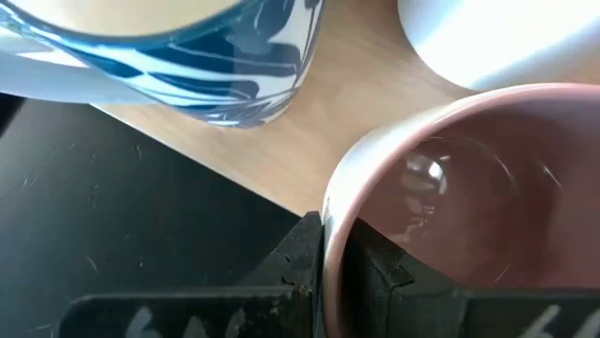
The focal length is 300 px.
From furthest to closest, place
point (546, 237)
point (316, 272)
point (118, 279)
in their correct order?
point (118, 279) > point (546, 237) > point (316, 272)

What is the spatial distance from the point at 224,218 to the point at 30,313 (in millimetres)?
143

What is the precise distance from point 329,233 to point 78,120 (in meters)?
0.221

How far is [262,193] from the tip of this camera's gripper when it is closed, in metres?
0.062

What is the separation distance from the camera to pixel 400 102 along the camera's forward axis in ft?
0.547

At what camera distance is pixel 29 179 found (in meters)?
0.211

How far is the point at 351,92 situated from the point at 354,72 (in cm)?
1.2

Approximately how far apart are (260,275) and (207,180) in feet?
0.514

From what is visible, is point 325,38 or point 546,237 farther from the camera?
point 325,38

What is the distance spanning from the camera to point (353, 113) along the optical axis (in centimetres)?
16.6

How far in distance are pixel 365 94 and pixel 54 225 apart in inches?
8.81

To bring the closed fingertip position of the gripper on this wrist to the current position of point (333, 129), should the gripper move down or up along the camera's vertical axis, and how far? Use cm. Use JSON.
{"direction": "up", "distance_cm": 4.2}

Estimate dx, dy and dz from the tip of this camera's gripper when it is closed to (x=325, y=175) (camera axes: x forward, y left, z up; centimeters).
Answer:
(5.3, -0.2, 1.7)

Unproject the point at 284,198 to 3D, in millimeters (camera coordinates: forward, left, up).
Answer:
(161, 10, -14)

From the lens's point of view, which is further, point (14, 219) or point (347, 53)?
point (14, 219)

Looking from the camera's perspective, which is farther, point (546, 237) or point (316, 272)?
point (546, 237)

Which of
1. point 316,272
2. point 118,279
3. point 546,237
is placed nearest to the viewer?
point 316,272

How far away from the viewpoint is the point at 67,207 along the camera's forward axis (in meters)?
0.208

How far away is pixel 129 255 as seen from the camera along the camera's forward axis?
0.204 metres

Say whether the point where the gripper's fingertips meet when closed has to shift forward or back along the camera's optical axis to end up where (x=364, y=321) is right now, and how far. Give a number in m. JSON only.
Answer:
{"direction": "back", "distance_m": 0.036}

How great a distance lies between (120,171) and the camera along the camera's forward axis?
21.1 cm

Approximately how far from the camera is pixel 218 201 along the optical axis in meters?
0.207

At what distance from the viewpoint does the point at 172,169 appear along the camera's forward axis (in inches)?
8.26

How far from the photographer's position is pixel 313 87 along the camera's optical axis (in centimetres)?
16.8

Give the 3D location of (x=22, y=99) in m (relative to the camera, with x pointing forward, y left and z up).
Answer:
(0.217, 0.202, 0.052)

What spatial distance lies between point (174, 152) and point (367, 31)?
0.483 ft

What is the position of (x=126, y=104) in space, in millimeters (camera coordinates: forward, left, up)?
(168, 99, 37)
